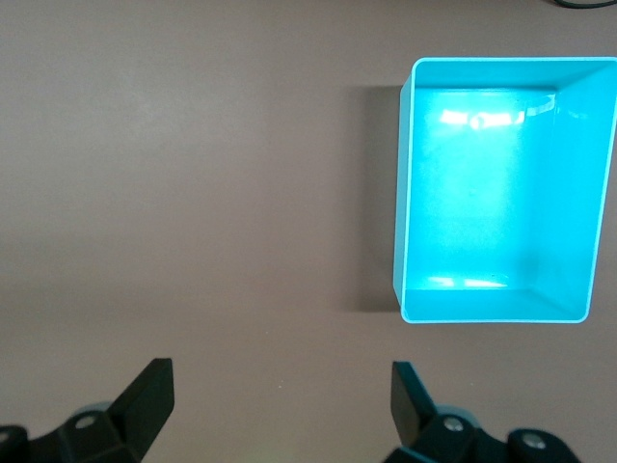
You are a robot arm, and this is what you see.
Can you tell me which is farther away, point (208, 390) or point (24, 445)? Answer in a sentence. Answer: I think point (208, 390).
How far does the camera sit from point (140, 229)? Tell me briefly. Answer: Roughly 0.560 m from the viewpoint.
Could you estimate how far point (147, 129) is from the camera? Answer in a sentence. Answer: It's 0.534 m away.
Is point (250, 401) out past 0.3 m from the camera? (Y/N) Answer: Y
what depth is point (263, 157) at
Answer in a sentence. Answer: Point (263, 157) sits about 0.540 m away.
Point (576, 194): less than 0.69 m from camera? (Y/N) Answer: Y
